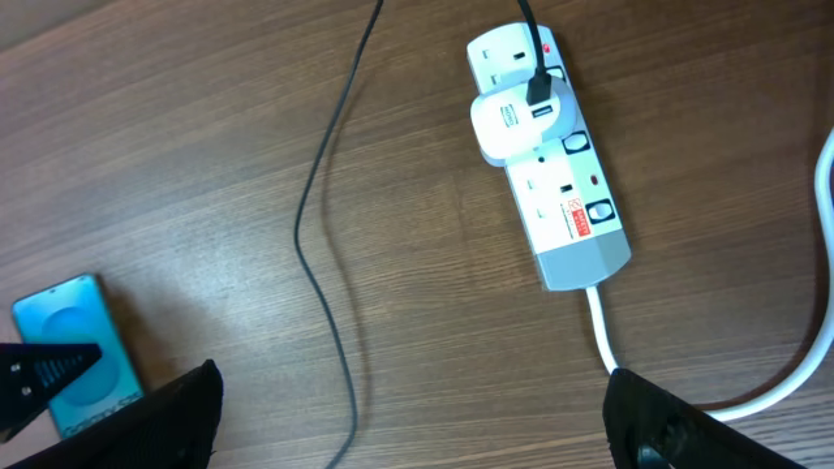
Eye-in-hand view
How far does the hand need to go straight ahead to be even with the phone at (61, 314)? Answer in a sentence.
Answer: The axial distance from the jaws to the phone at (61, 314) is 9.9 in.
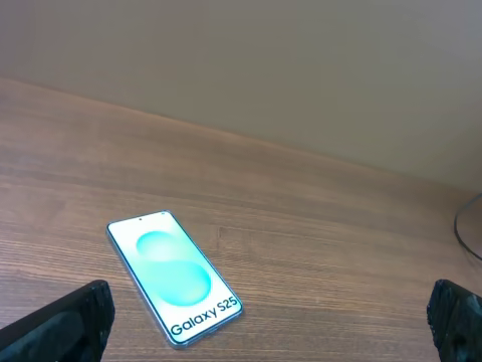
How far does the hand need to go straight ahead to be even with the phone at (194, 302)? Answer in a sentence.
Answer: The axial distance from the jaws to the phone at (194, 302) is 5.3 in.
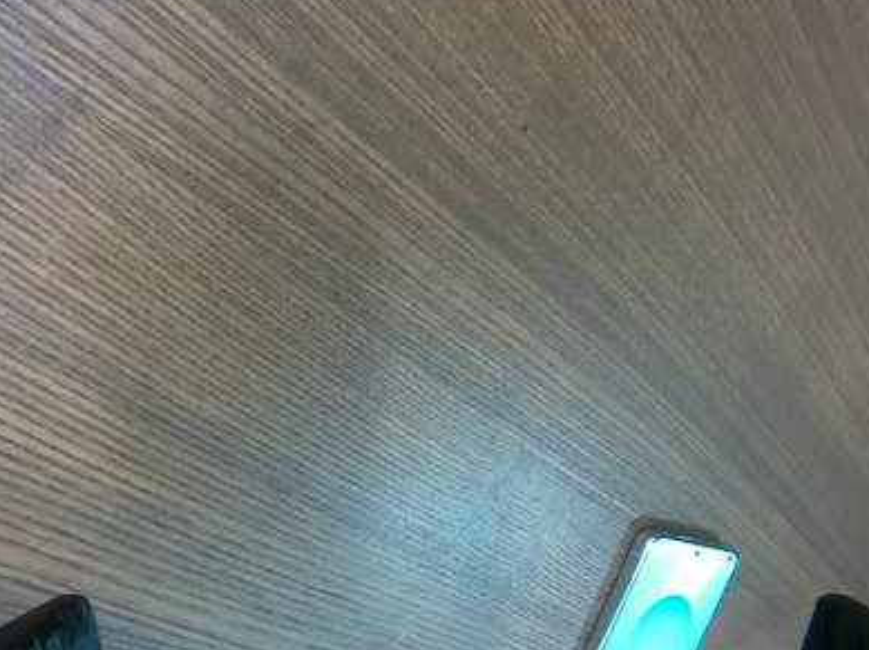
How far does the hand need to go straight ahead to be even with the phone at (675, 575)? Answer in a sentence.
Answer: The axial distance from the jaws to the phone at (675, 575) is 6.7 in.
